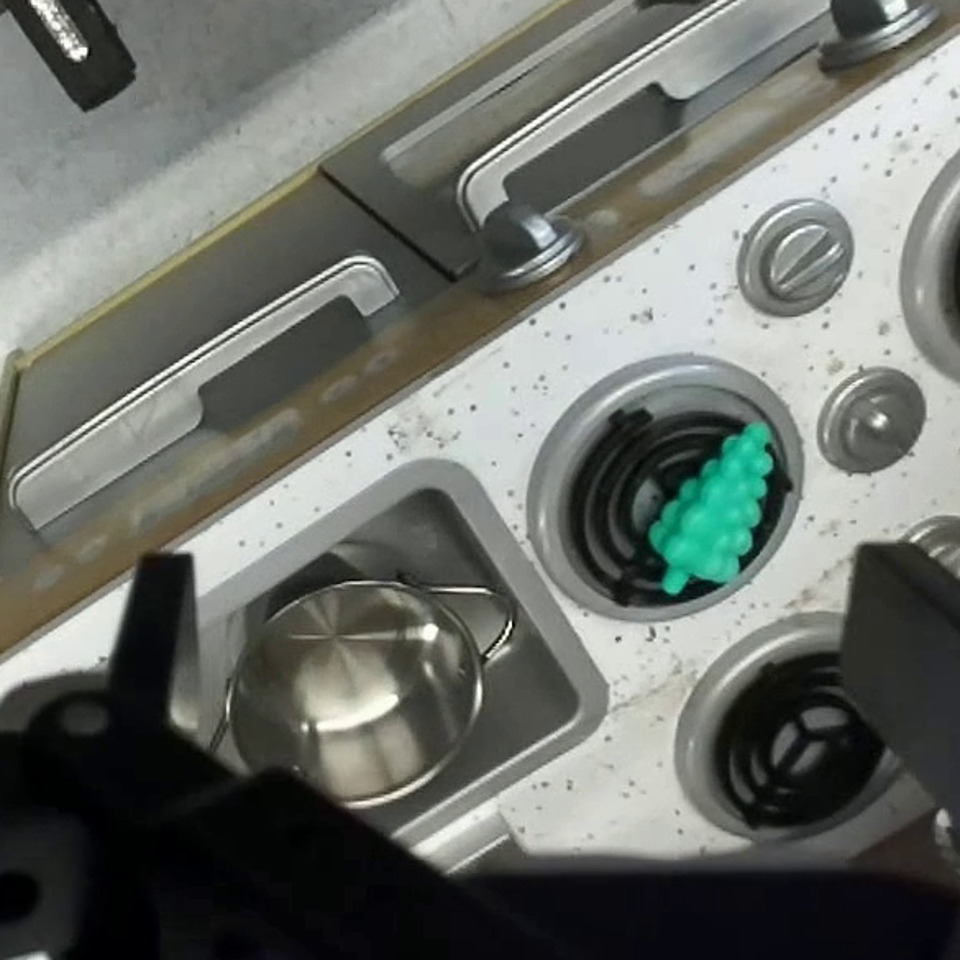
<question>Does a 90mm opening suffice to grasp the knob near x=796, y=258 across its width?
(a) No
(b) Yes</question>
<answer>(b)</answer>
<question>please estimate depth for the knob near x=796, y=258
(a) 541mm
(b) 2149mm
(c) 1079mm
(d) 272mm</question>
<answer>(a)</answer>
